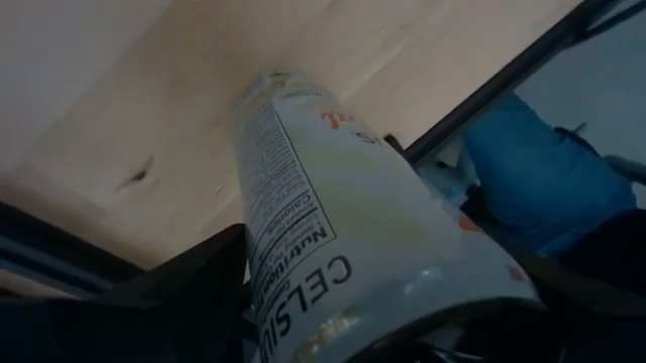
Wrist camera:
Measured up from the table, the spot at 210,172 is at 0.0 centimeters.
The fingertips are 10.1 centimeters off the table.
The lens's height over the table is 17.6 centimeters.
